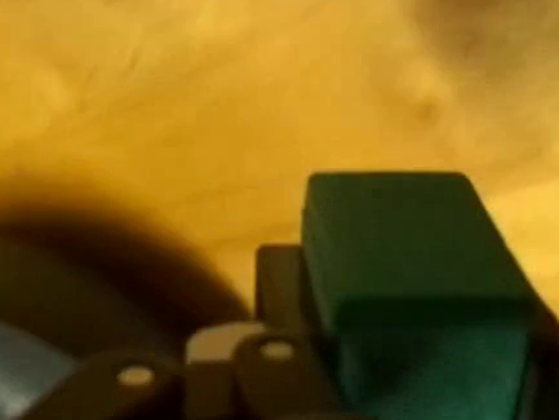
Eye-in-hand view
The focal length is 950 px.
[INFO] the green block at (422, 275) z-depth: 0.140 m.
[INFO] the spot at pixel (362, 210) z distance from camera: 0.158 m.
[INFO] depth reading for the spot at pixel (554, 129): 0.268 m.
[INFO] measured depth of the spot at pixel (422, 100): 0.273 m.
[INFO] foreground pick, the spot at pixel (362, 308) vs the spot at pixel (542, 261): The spot at pixel (362, 308).
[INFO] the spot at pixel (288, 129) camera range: 0.291 m.
